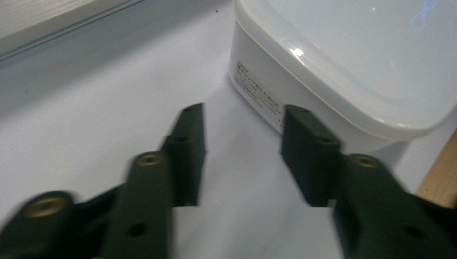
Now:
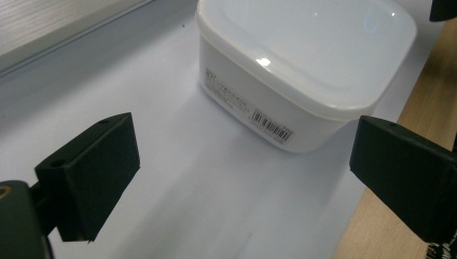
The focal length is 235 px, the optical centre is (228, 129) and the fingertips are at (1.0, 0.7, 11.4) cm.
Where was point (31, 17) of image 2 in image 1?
out of view
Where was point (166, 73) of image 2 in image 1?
[193, 62]
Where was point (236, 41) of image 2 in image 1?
[278, 34]
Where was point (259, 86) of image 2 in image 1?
[297, 88]
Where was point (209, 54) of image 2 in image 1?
[244, 45]
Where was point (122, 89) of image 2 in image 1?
[146, 74]
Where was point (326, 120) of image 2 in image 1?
[369, 135]
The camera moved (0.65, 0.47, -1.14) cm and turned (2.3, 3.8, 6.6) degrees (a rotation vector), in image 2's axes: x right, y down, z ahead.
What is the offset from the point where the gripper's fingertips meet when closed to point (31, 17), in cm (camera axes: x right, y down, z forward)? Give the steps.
Same point in image 1: out of view, so can't triangulate
Depth ≈ 17.4 cm
Right of the camera ≈ -14.7 cm
Down from the camera ≈ -8.4 cm
From the fingertips = (right, down, depth) - fingertips = (-14.7, -8.4, 17.4) - (1.0, 0.7, 11.4) = (-15.7, -9.1, 6.0) cm
Would the fingertips close on that exact spot? no
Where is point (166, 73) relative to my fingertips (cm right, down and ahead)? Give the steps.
Same point in image 1: (193, 62)
Lens distortion: small
Without the rotation = (193, 62) rotated by (-2.3, -3.8, -6.6) degrees = (170, 77)
Parallax in x = 170 - 166 = 4 px, too small to triangulate
Depth ≈ 18.4 cm
Right of the camera = (x - centre x) × depth / focal length = (166 - 228) × 18.4 / 235 = -4.9 cm
Down from the camera = (y - centre y) × depth / focal length = (73 - 129) × 18.4 / 235 = -4.4 cm
From the fingertips = (right, down, depth) - fingertips = (-4.9, -4.4, 18.4) - (1.0, 0.7, 11.4) = (-5.9, -5.1, 7.0) cm
Would the fingertips close on that exact spot? no
